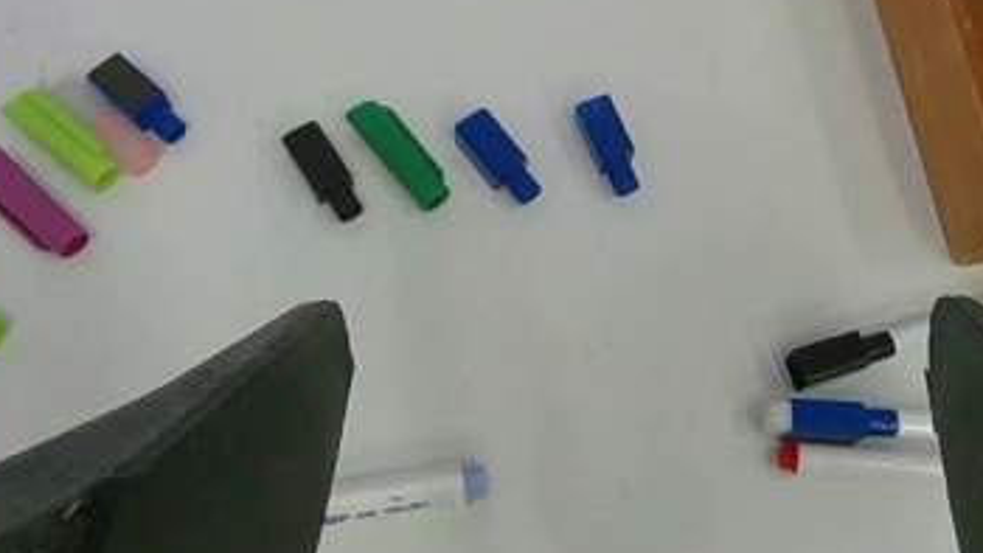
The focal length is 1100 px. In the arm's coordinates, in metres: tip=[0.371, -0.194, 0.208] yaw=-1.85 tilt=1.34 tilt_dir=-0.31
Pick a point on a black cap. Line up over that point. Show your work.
Black cap: pixel (332, 183)
Where the gripper would land: (563, 539)
Gap right in the image ~ -0.075 m
Gap up in the image ~ 0.104 m
Image right, in the arm's axes = (cos(yaw), sin(yaw)) = (cos(-1.85), sin(-1.85)) = (-0.276, -0.961)
Image up, in the arm's axes = (-sin(yaw), cos(yaw)) = (0.961, -0.276)
Move = gap right * image right + gap up * image up = -0.075 * (-0.276, -0.961) + 0.104 * (0.961, -0.276) = (0.121, 0.043) m
New position = tip + move = (0.371, -0.194) + (0.121, 0.043) = (0.492, -0.151) m
Length of the move = sqrt(0.121**2 + 0.043**2) = 0.128 m
Lined up before the move (within 0.02 m)? 0.128 >= 0.02, so no
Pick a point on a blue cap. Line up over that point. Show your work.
Blue cap: pixel (487, 144)
Where the gripper would land: (563, 539)
Gap right in the image ~ -0.027 m
Gap up in the image ~ 0.121 m
Image right, in the arm's axes = (cos(yaw), sin(yaw)) = (cos(-1.85), sin(-1.85)) = (-0.276, -0.961)
Image up, in the arm's axes = (-sin(yaw), cos(yaw)) = (0.961, -0.276)
Move = gap right * image right + gap up * image up = -0.027 * (-0.276, -0.961) + 0.121 * (0.961, -0.276) = (0.124, -0.007) m
New position = tip + move = (0.371, -0.194) + (0.124, -0.007) = (0.495, -0.201) m
Length of the move = sqrt(0.124**2 + (-0.007)**2) = 0.124 m
Lined up before the move (within 0.02 m)? 0.124 >= 0.02, so no
